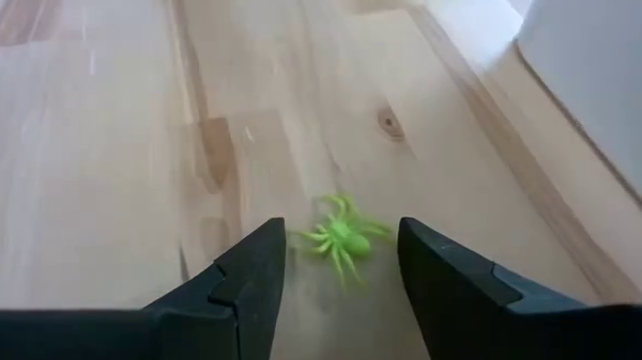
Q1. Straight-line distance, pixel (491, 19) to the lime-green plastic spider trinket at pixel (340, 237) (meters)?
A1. They're about 0.140 m apart.

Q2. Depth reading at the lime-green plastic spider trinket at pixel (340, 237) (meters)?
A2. It's 0.112 m away.

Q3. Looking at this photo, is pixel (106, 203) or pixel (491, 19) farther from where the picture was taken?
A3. Pixel (491, 19).

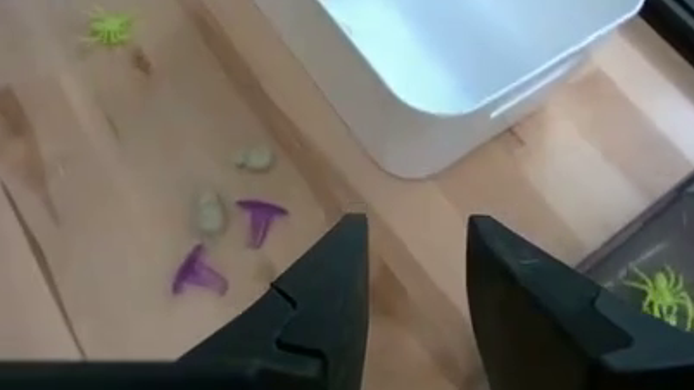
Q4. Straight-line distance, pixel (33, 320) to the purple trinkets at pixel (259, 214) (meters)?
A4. They're about 0.104 m apart.

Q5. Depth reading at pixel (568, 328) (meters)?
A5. It's 0.065 m away.

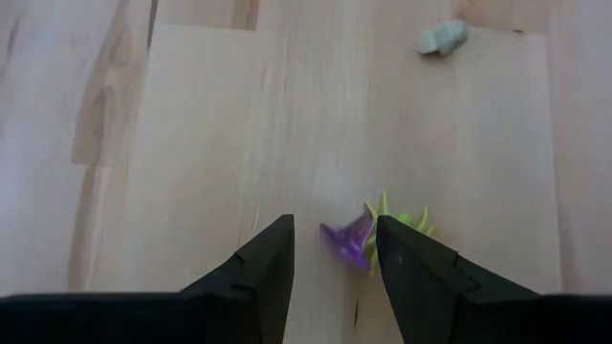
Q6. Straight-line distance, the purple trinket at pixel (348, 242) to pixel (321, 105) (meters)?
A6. They're about 0.056 m apart.

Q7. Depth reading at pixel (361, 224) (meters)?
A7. It's 0.121 m away.

